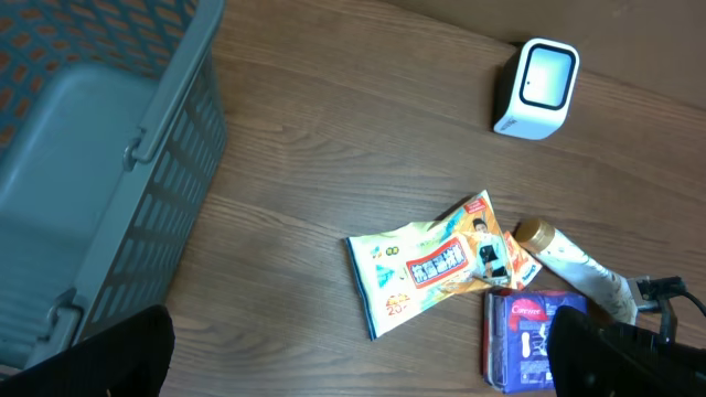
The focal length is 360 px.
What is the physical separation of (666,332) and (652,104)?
41.2 cm

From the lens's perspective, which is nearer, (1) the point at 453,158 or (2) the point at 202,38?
(2) the point at 202,38

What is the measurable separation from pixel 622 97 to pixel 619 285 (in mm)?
334

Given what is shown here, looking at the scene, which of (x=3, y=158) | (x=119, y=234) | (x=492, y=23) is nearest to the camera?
(x=119, y=234)

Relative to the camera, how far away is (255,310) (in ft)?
1.536

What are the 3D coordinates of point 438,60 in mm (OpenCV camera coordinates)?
(134, -224, 573)

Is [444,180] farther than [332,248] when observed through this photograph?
Yes

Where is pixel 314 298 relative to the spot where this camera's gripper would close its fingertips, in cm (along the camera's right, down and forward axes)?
(-5.3, 9.9, 38.7)

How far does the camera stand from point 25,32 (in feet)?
1.266

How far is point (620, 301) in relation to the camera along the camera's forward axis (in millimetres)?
478

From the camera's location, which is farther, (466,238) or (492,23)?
(492,23)

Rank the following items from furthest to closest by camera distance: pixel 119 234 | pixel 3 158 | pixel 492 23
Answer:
pixel 492 23
pixel 3 158
pixel 119 234

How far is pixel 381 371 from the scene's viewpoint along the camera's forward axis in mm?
478

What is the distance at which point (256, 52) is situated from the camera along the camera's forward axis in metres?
0.532

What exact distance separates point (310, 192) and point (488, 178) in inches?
10.69

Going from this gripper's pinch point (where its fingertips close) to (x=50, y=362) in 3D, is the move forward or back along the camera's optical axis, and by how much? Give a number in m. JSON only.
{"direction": "back", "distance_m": 0.030}

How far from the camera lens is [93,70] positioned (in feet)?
1.524

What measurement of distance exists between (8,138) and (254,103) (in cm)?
29.0

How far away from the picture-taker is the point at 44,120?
449 millimetres

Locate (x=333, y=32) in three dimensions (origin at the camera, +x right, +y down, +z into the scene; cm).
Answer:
(-3.3, -26.0, 55.6)

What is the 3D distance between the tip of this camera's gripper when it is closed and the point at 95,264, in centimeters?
18.2

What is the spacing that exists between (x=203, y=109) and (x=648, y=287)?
1.745 feet

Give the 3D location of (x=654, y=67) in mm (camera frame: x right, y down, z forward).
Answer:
(484, -213, 572)

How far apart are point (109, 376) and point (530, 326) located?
1.611ft

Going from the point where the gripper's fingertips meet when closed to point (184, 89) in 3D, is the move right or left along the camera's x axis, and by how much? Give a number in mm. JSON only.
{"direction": "left", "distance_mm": 104}

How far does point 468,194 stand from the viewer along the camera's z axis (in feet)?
1.772

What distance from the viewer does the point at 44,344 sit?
0.195 meters
